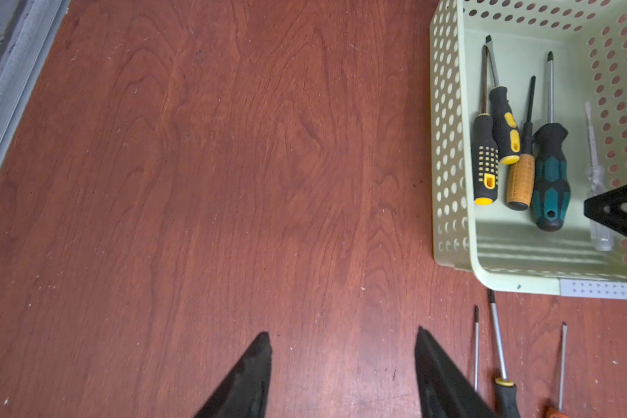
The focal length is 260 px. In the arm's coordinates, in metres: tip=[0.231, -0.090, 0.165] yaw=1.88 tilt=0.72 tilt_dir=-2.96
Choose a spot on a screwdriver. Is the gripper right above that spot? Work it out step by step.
Screwdriver: at (551, 193)
Going straight down, the gripper lands at: (324, 292)
Offset right in the image ≈ 0.225 m
Offset up in the image ≈ 0.086 m
Image right, in the arm's axes = (cos(yaw), sin(yaw)) = (cos(1.88), sin(1.88)) = (-0.304, 0.953)
Image up, in the arm's axes = (-sin(yaw), cos(yaw)) = (-0.953, -0.304)
Move = offset right × image right + offset up × image up = 0.225 × (-0.304, 0.953) + 0.086 × (-0.953, -0.304) = (-0.150, 0.188) m
New position = tip + move = (0.231, -0.090) + (-0.150, 0.188) = (0.081, 0.098) m
Distance to move = √((-0.150)² + 0.188²) = 0.241 m
Lined up (within 0.02 m)? 0.241 ≥ 0.02, so no
